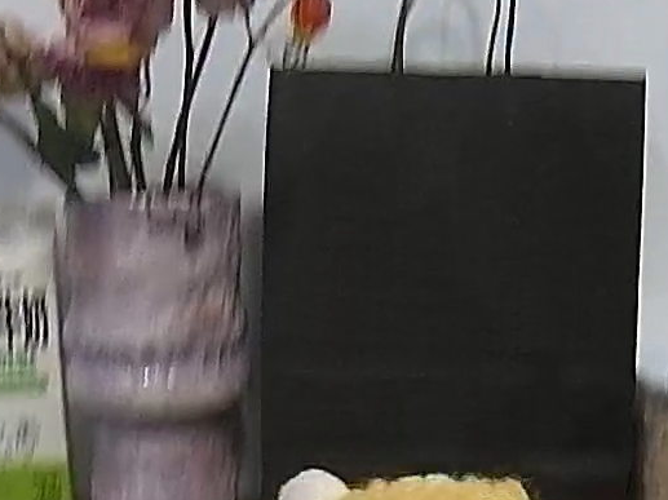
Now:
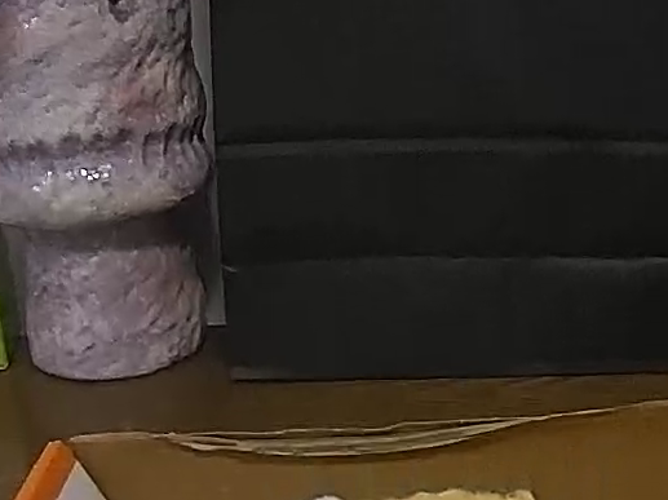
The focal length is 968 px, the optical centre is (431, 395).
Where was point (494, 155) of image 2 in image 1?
[474, 380]
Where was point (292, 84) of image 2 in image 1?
[323, 319]
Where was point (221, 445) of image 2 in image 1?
out of view
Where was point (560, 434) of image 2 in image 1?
out of view
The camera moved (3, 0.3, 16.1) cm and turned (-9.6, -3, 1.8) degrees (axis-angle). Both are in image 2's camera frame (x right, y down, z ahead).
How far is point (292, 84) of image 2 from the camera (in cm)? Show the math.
In image 1: (323, 319)
Lens distortion: too large to triangulate
Estimated depth ≈ 48.4 cm
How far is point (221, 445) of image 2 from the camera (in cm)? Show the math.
In image 1: out of view, so can't triangulate
Estimated depth ≈ 31.1 cm
